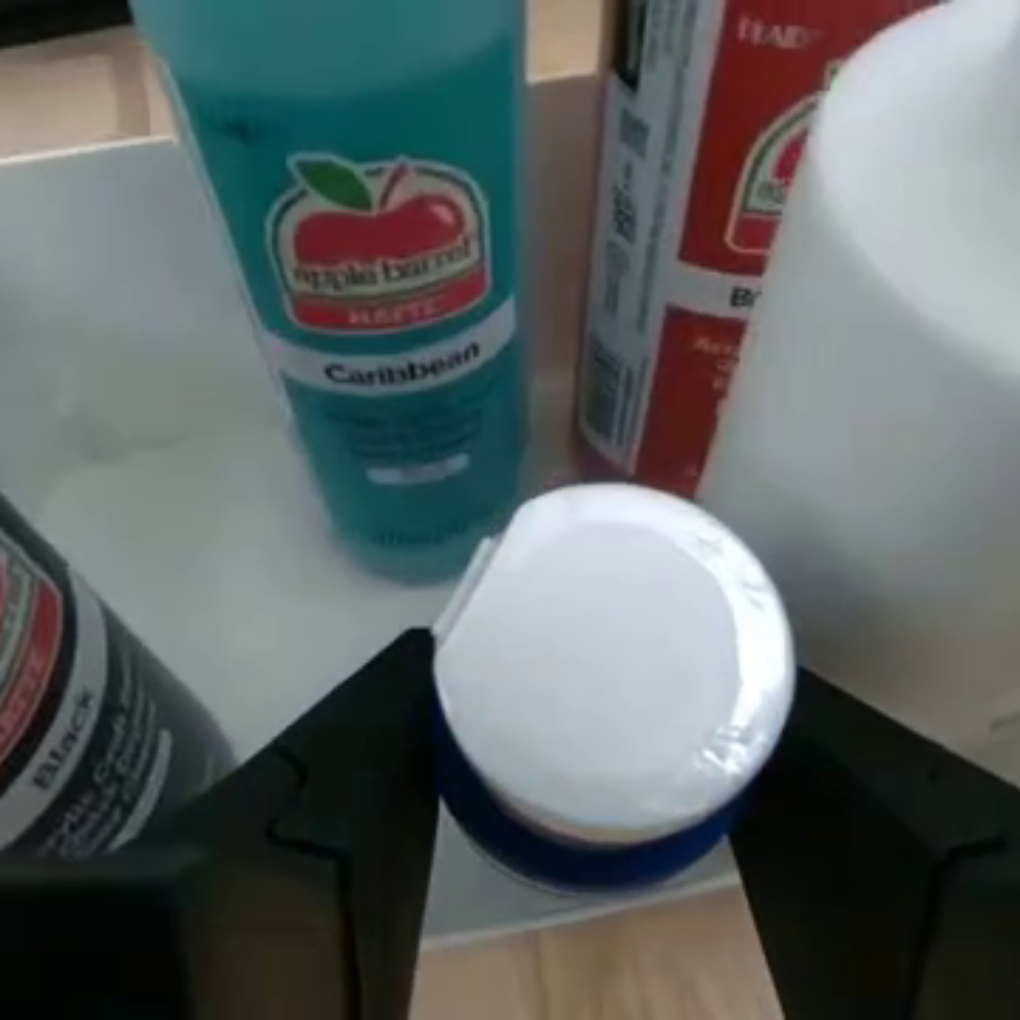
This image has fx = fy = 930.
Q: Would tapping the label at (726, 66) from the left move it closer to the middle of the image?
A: No.
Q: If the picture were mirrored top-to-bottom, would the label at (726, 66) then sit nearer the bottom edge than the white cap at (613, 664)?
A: Yes.
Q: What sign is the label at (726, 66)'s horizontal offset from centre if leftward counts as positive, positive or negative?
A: Negative.
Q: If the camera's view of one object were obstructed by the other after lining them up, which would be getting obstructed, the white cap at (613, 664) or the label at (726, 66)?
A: The label.
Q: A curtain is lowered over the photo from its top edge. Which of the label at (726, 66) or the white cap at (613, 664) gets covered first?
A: The label.
